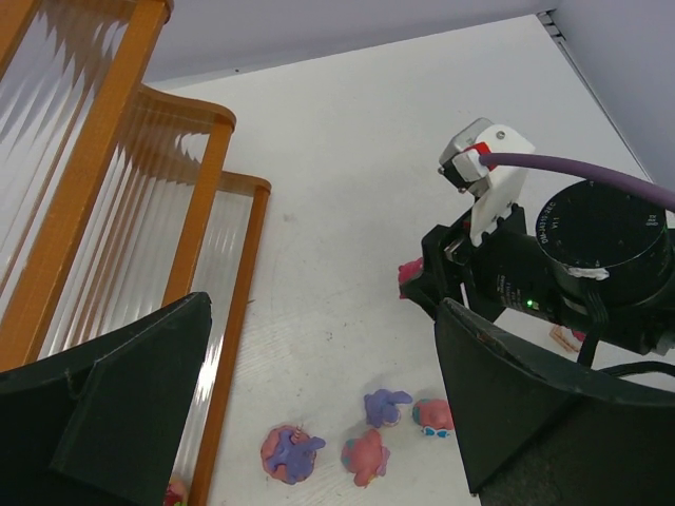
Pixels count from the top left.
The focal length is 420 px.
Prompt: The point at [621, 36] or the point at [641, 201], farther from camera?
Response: The point at [621, 36].

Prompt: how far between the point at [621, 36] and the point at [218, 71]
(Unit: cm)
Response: About 73.3 cm.

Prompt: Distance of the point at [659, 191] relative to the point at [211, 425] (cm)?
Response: About 46.9 cm.

